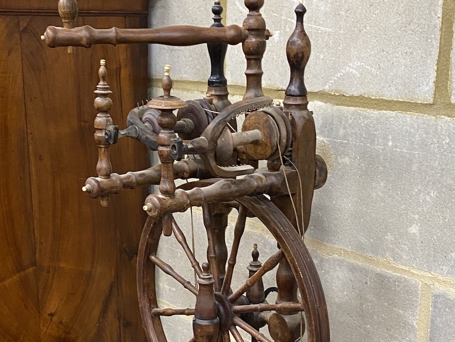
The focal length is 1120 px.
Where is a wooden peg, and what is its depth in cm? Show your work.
Location: (165, 139)
Edge pixels: (165, 65), (167, 234)
Span in the image = sqrt((167 - 165)**2 + (234 - 65)**2) = 169 px
Physical span ~ 18.4 cm
Depth = focal length * physical span / span in the image = 1120 * 18.4 / 169 = 121.9 cm
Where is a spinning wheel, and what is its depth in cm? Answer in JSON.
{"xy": [212, 292], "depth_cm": 137.4}
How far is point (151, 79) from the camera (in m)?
1.860
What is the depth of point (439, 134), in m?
1.356
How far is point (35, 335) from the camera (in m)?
1.785
